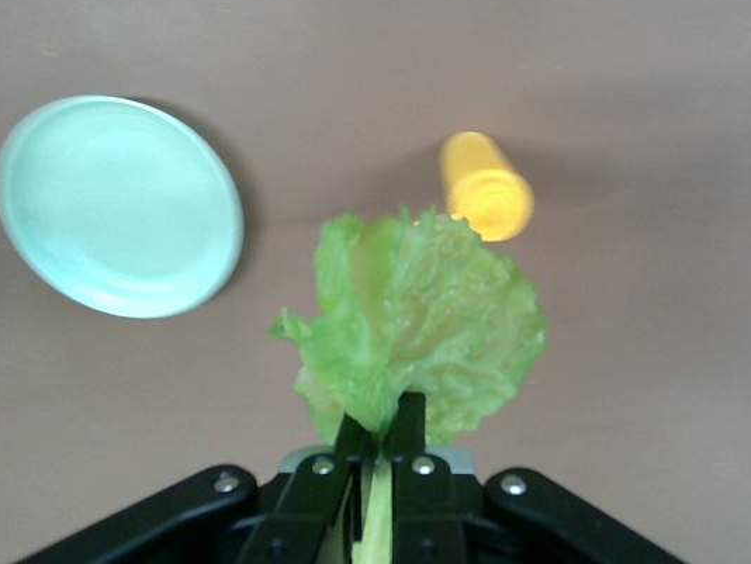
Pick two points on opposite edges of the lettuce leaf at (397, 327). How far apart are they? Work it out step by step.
Actual span ~ 8.6 cm
Endpoints: (273, 327), (544, 327)
Span in pixels = 544 - 273 = 271 px
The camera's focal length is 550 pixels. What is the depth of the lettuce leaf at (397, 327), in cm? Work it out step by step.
Depth = focal length * actual span / span in pixels = 550 * 8.6 / 271 = 17.5 cm
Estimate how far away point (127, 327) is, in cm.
53.1
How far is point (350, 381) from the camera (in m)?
0.150
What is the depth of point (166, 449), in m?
0.584
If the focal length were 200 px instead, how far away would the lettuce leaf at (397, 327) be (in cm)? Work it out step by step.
Depth = focal length * actual span / span in pixels = 200 * 8.6 / 271 = 6.3 cm
